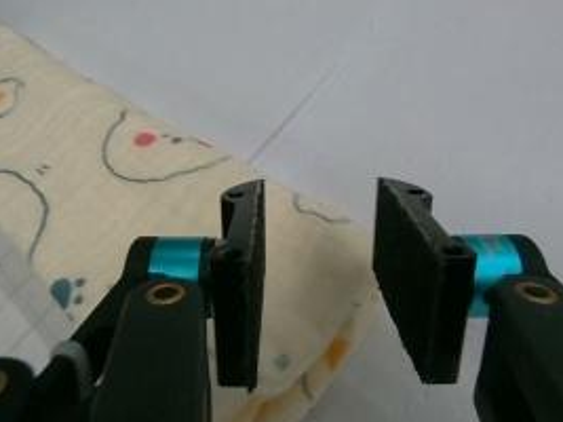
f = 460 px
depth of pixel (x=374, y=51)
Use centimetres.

18.9 centimetres.

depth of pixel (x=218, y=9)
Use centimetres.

23.4 centimetres.

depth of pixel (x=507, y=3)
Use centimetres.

18.3 centimetres.

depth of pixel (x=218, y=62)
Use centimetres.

21.3 centimetres.

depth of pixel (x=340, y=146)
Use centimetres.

16.9 centimetres.

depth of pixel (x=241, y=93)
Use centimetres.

19.7 centimetres.

